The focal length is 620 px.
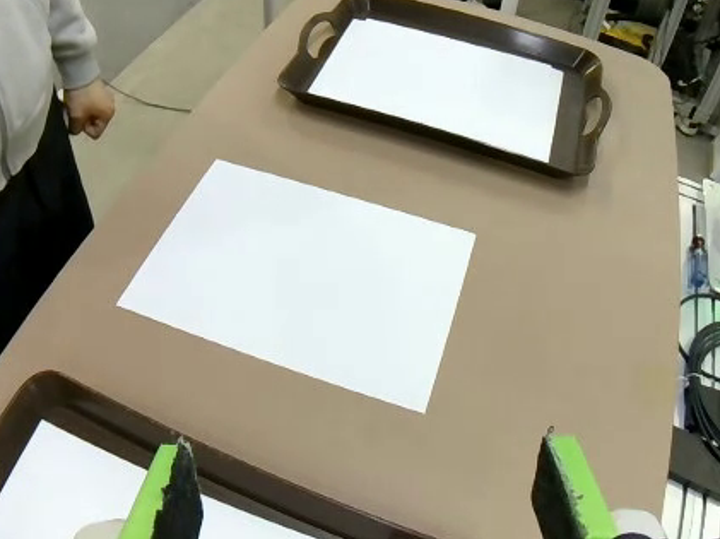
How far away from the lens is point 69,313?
1.749 feet

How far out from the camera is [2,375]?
48.7 cm

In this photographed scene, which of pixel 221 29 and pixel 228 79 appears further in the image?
pixel 221 29

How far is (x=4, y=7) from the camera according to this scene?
0.513 metres

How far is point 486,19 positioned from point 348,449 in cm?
65.5

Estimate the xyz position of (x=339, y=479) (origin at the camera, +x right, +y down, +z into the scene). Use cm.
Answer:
(-1.6, 16.5, 46.7)

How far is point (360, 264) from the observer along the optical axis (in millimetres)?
595

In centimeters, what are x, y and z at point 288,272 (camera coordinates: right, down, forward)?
(-6.8, 0.3, 58.3)

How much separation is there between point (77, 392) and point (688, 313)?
75.3cm

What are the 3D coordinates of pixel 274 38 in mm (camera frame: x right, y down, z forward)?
(-119, -324, 821)

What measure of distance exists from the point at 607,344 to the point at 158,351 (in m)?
0.418

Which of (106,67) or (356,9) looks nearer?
(356,9)

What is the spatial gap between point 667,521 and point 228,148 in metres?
0.651

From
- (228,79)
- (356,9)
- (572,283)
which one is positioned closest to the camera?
(572,283)

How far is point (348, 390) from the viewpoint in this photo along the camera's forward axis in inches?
20.23

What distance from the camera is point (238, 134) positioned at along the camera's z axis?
2.281 feet

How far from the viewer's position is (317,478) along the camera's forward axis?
0.465 meters

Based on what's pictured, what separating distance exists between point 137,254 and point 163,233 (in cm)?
3.5

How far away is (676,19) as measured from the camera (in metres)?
1.852

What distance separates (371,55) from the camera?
0.802m

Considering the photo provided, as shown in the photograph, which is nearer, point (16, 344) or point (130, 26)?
point (16, 344)

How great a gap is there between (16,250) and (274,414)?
418 mm

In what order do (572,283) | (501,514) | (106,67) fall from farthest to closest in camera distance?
(106,67) > (572,283) > (501,514)
